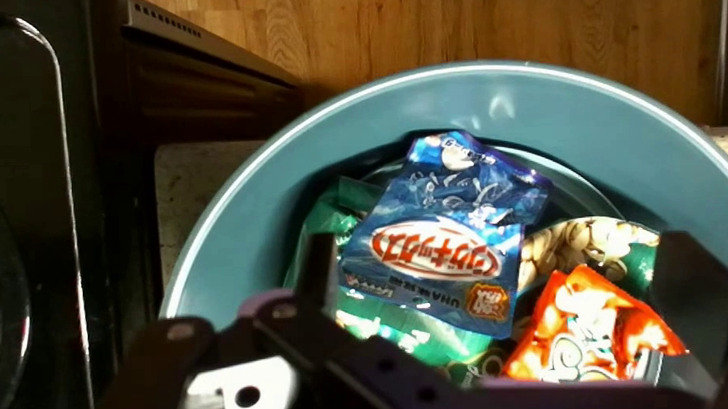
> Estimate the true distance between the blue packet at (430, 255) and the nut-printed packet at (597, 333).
9.9 centimeters
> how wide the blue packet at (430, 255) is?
7.7 centimeters
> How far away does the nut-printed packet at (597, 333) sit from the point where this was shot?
30.6 centimeters
